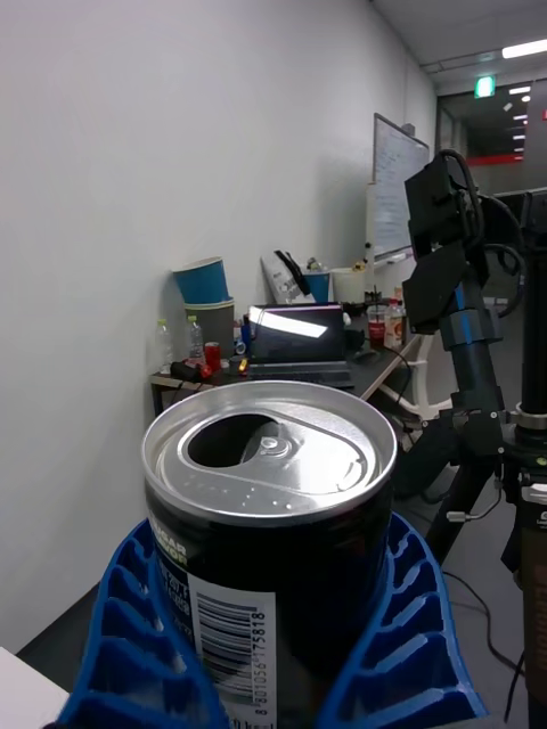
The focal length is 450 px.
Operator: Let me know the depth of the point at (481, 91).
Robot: 5.326 meters.
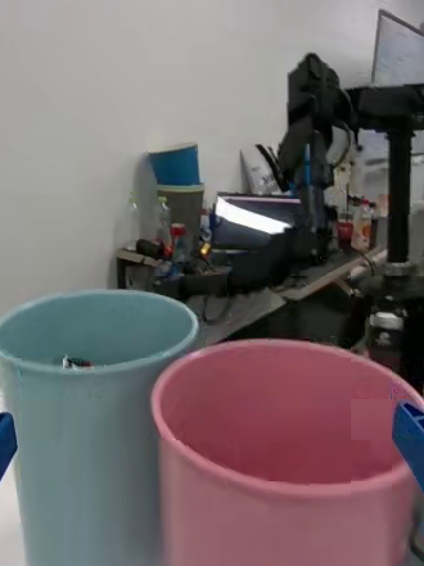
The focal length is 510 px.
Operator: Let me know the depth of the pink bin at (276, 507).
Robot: 0.234 meters.
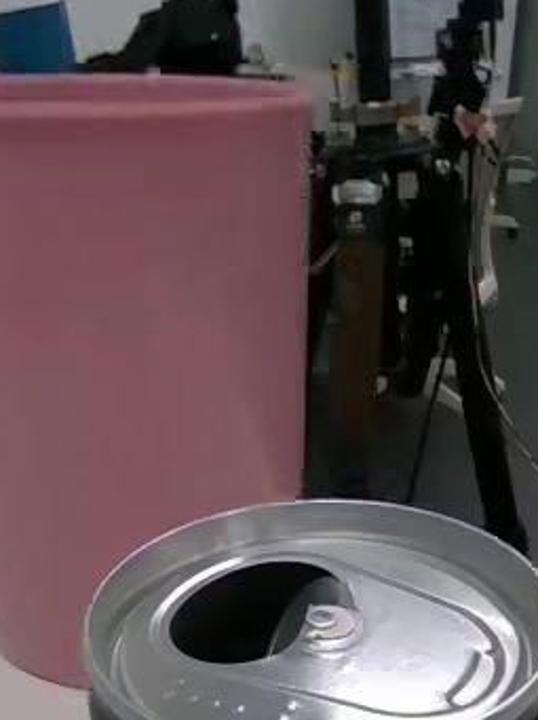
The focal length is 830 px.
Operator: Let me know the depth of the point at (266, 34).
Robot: 3.104 meters.
